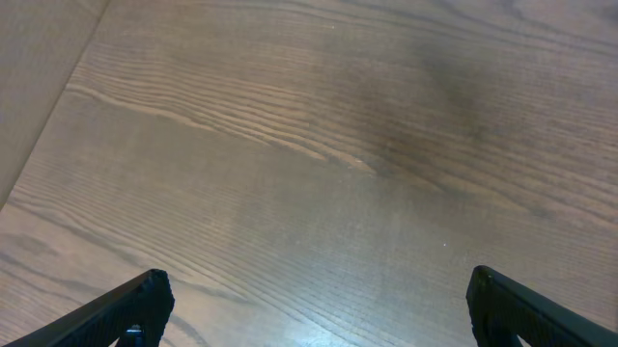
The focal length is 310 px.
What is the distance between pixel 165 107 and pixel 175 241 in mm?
191

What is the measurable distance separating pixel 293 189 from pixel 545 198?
0.266 m

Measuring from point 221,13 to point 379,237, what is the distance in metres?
0.394

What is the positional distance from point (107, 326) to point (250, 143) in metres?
0.343

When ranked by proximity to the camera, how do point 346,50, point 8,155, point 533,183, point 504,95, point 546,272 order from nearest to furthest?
point 546,272
point 533,183
point 504,95
point 346,50
point 8,155

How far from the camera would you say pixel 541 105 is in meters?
0.338

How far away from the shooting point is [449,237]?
12.80 inches

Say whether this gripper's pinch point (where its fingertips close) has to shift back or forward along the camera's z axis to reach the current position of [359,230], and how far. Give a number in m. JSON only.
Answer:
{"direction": "forward", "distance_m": 0.251}

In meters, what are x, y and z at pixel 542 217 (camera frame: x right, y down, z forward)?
(0.232, 0.043, 0.311)

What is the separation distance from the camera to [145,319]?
0.083 m

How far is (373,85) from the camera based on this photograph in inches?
15.20

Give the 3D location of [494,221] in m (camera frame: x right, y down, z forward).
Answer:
(0.189, 0.048, 0.320)

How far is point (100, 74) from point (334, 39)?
36.9cm

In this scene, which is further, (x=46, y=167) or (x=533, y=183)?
(x=46, y=167)

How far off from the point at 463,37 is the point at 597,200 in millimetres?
226

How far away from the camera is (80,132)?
46.6cm

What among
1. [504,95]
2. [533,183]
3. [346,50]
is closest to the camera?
[533,183]

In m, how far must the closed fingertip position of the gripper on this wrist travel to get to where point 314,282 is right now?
0.262

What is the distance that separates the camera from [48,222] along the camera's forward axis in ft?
1.438

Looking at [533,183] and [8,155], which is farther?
[8,155]

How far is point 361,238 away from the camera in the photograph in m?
0.344

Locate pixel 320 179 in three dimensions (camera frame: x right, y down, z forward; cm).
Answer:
(1.1, 0.7, 37.0)

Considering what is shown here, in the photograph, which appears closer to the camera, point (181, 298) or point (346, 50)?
point (181, 298)

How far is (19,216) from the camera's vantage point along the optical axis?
452 millimetres

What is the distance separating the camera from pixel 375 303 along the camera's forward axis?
12.79 inches

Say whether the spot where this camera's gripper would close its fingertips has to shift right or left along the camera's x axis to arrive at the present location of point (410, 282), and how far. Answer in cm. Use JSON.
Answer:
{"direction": "right", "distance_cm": 10.4}

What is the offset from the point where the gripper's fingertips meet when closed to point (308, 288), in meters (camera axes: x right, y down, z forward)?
(-0.001, 0.092, 0.247)
